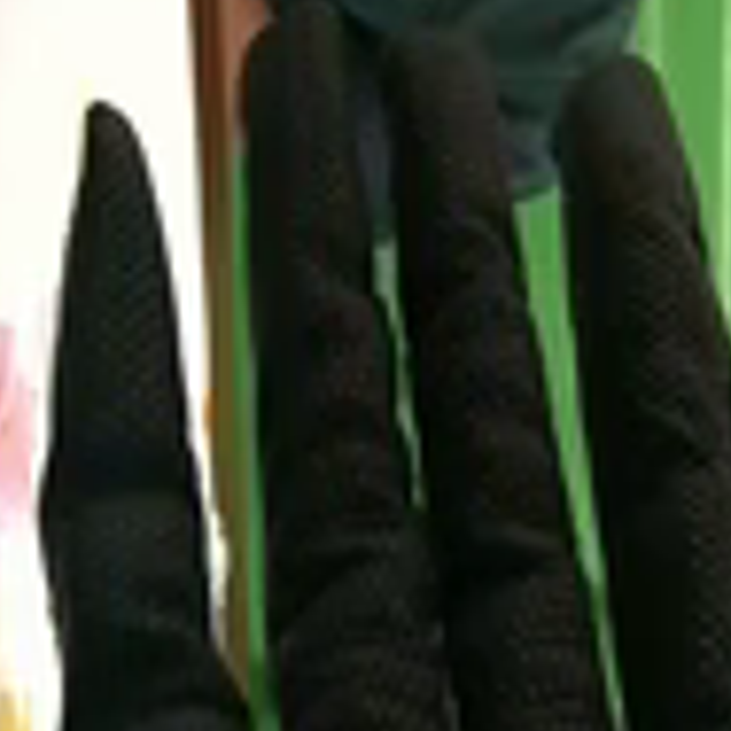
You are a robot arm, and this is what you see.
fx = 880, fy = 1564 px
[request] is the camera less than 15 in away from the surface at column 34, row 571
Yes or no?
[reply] yes
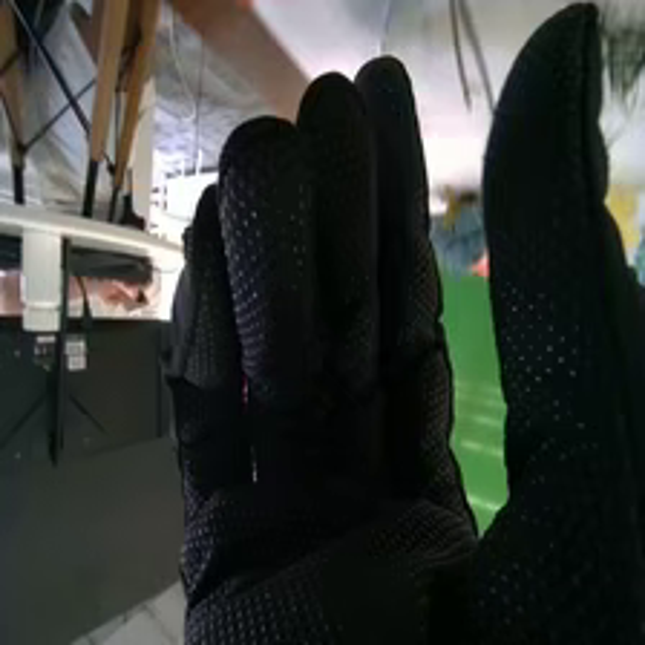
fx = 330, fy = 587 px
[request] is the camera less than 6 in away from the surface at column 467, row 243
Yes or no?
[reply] no
